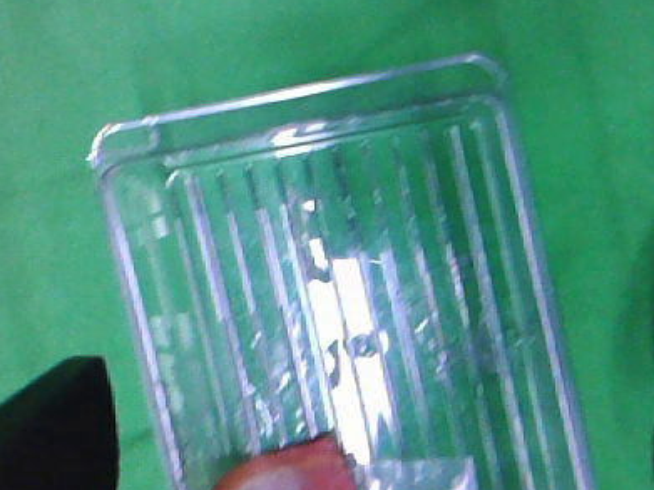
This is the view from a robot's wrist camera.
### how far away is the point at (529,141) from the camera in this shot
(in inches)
11.6in.

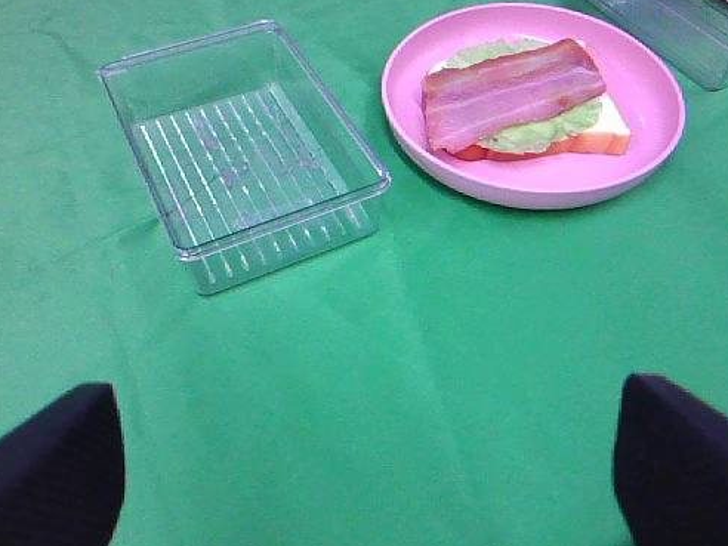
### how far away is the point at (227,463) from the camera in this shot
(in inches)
14.9in.

